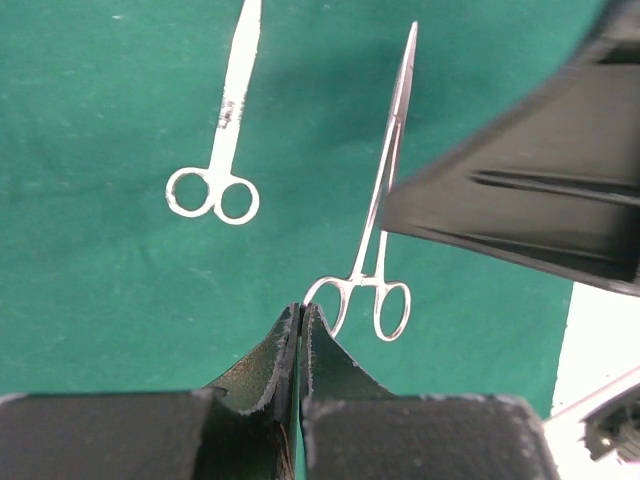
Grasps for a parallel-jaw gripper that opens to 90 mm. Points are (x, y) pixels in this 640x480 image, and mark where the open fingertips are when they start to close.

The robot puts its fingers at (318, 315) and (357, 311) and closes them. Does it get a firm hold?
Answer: Yes

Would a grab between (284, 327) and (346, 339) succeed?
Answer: No

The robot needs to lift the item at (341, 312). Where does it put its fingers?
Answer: [[333, 345], [346, 259]]

